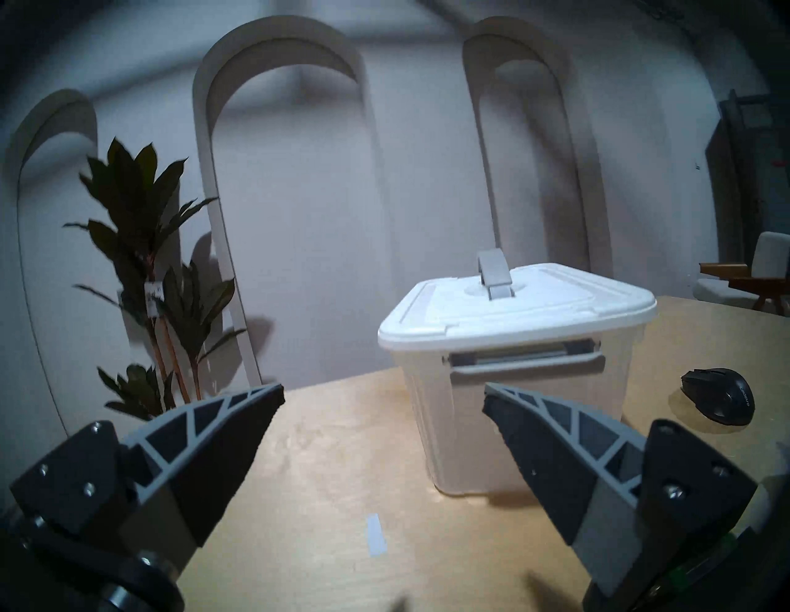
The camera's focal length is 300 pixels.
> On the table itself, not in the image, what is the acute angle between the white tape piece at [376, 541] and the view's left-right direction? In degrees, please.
75°
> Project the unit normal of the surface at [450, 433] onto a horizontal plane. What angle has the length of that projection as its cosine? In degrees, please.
8°
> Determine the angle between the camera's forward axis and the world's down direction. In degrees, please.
79°
